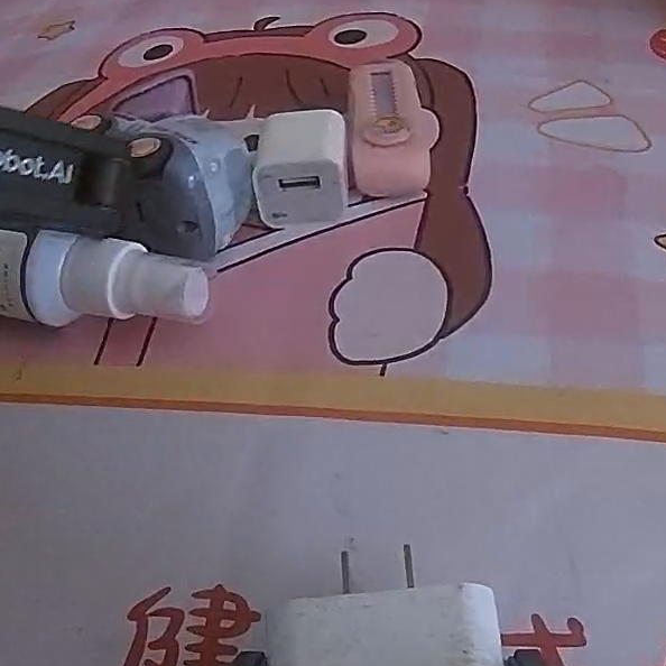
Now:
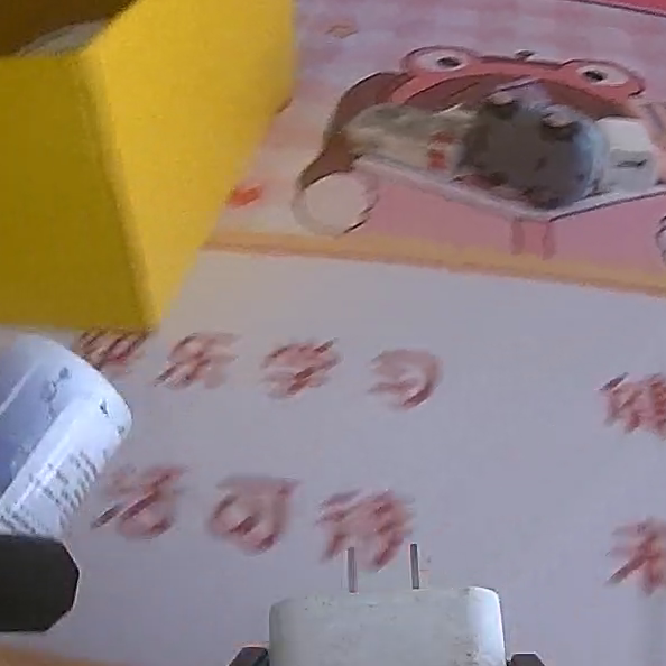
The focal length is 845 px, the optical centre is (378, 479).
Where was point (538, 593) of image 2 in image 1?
out of view
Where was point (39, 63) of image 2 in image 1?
out of view
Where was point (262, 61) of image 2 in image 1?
out of view
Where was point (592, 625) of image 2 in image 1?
out of view
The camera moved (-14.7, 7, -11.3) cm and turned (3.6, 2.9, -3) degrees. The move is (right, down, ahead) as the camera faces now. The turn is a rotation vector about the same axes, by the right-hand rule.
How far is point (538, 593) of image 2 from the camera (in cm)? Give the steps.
Match in image 1: out of view, so can't triangulate
Estimated depth: about 24.3 cm
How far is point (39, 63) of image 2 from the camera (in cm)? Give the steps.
Match in image 1: out of view, so can't triangulate
Estimated depth: about 21.3 cm
